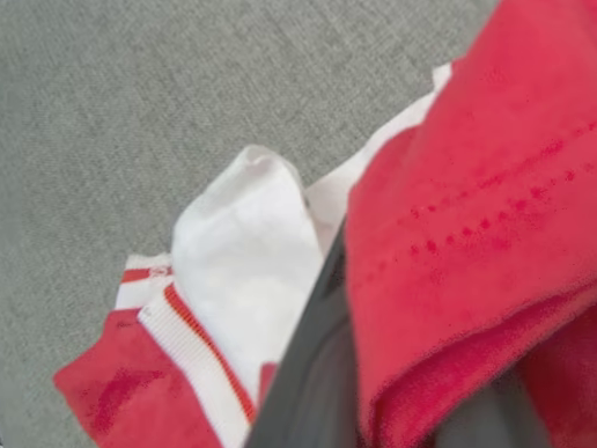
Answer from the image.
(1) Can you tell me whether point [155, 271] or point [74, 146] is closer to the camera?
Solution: Point [155, 271]
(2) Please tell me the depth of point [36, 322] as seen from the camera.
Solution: Roughly 19.5 cm
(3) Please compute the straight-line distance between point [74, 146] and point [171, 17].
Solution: Roughly 5.2 cm
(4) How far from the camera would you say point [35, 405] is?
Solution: Roughly 19.3 cm
